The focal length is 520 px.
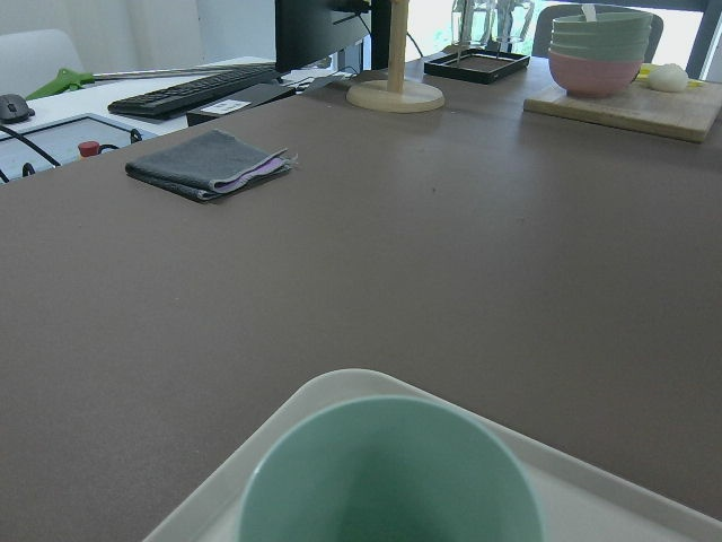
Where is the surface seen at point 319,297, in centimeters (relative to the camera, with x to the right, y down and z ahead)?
(-2.8, 1.6, 35.6)

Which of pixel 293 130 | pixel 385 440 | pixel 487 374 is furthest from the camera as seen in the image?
pixel 293 130

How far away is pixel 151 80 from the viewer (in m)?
1.276

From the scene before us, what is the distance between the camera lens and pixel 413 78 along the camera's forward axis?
927 millimetres

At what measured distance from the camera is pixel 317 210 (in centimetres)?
47.0

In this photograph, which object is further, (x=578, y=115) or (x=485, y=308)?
(x=578, y=115)

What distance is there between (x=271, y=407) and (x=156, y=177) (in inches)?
12.62

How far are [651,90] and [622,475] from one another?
0.765 meters

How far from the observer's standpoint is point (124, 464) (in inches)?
9.47

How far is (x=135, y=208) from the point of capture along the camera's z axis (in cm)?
46.5

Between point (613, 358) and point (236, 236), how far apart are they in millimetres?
288

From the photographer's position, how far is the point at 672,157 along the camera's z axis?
1.979 feet

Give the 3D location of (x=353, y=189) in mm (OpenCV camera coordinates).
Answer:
(-8, -83, 510)

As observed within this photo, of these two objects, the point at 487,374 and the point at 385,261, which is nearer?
the point at 487,374

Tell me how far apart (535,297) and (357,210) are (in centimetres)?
18.2

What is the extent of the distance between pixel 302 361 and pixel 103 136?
702 millimetres

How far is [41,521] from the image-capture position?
216 millimetres

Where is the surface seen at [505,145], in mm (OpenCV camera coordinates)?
(173, -154, 628)

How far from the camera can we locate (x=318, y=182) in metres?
0.522

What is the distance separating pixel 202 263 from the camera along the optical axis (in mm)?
391

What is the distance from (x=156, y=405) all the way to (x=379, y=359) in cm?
12.3

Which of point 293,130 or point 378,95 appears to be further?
point 378,95

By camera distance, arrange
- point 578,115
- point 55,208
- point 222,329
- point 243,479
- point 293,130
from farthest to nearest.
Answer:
point 578,115 > point 293,130 > point 55,208 > point 222,329 > point 243,479
